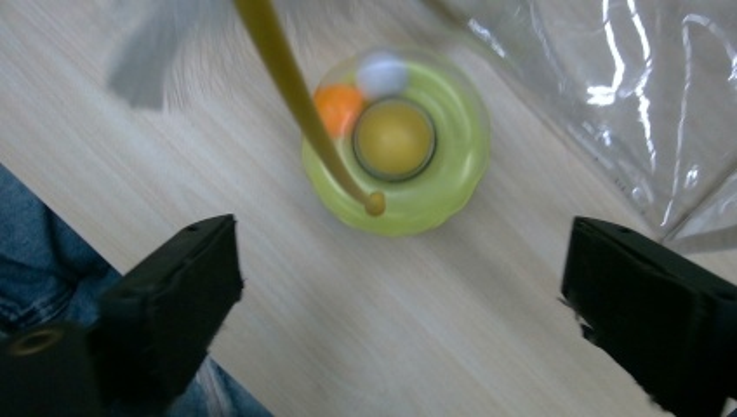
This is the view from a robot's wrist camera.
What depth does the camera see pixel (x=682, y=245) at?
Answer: Pixel (x=682, y=245) lies at roughly 23.1 cm from the camera.
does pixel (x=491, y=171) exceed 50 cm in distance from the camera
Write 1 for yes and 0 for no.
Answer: 0
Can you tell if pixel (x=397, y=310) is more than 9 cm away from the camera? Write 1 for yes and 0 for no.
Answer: 1
